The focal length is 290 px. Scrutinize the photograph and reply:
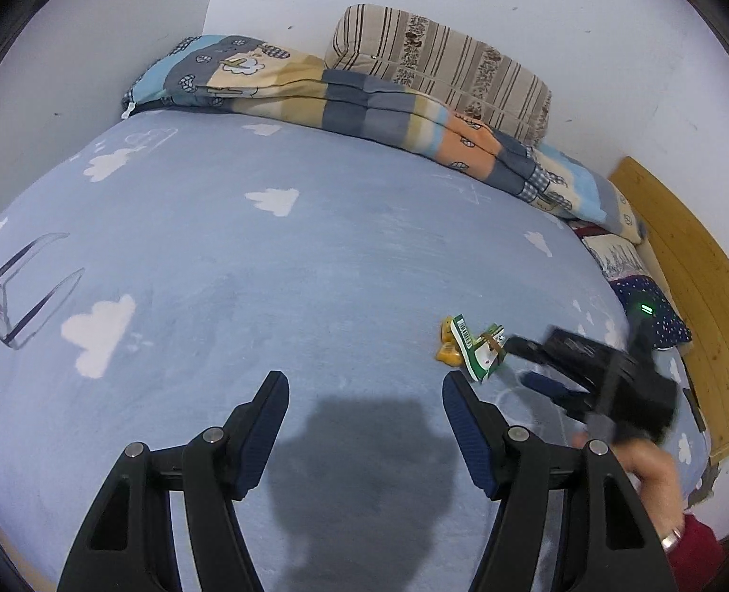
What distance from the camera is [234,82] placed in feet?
1.692

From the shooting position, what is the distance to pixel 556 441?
0.263 metres

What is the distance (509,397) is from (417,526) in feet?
0.585

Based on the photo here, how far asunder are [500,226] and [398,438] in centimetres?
51.6

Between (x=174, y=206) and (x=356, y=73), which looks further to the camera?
(x=356, y=73)

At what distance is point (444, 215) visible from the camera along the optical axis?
0.517 m

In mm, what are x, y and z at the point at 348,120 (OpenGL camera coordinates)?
(-41, 438, -635)

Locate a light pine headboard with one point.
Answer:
(689, 278)

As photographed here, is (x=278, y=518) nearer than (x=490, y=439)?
No

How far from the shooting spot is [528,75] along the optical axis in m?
0.672

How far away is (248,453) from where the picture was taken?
70mm

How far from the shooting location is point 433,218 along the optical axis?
0.491m

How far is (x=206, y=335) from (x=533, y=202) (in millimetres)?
905

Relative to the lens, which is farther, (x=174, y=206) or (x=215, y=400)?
(x=174, y=206)

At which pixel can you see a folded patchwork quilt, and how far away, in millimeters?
(367, 102), 619 millimeters

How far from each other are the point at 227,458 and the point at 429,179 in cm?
65.5

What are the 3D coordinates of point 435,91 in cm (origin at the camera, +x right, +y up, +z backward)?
(22.4, 64.7, -73.8)

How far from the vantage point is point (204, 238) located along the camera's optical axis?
31.0 centimetres

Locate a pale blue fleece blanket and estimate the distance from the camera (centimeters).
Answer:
(319,249), 35.3 centimeters

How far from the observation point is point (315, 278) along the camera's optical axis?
32.1cm
